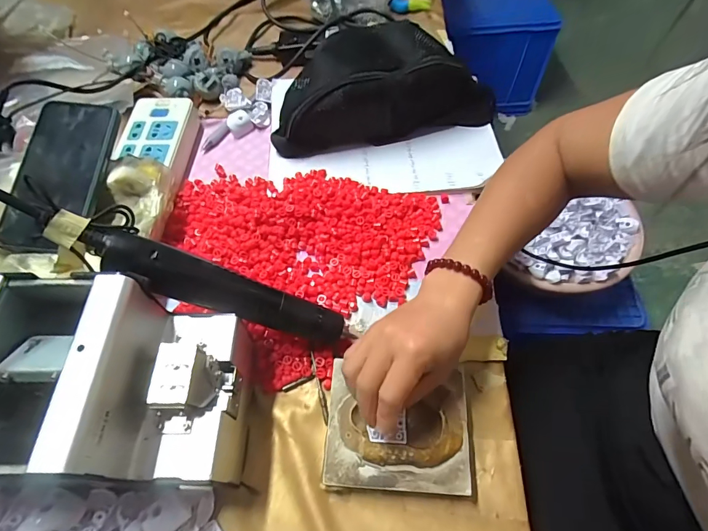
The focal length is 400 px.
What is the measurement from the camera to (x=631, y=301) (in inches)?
34.01

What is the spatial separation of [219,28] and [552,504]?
2.968 ft

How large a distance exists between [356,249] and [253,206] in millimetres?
132

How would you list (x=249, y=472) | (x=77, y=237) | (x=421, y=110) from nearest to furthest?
(x=77, y=237)
(x=249, y=472)
(x=421, y=110)

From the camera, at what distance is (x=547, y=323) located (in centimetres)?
85.1

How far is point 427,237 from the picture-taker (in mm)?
457

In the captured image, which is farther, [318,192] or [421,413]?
[318,192]

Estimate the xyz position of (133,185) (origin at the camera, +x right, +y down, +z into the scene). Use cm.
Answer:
(-23.8, -8.5, 43.5)

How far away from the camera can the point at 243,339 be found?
373 mm

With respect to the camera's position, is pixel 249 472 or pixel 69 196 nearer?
pixel 249 472

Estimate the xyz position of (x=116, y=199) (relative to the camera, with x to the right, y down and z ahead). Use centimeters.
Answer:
(-25.3, -6.9, 42.9)

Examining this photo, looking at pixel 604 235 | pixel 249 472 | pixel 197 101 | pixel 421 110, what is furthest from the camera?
pixel 604 235

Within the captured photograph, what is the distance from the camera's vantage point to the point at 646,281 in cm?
140.4

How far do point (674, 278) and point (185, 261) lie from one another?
1640 millimetres

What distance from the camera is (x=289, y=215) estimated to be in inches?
18.10

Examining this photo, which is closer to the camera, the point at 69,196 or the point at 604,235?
the point at 69,196

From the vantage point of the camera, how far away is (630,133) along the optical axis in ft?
0.95

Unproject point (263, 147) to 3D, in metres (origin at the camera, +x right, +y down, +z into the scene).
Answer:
(-0.126, -0.163, 0.566)

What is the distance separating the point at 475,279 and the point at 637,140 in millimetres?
145

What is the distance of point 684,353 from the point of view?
243 mm

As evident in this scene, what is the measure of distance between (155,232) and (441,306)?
0.31m

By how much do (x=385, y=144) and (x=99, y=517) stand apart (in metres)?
0.50

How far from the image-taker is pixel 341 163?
530mm
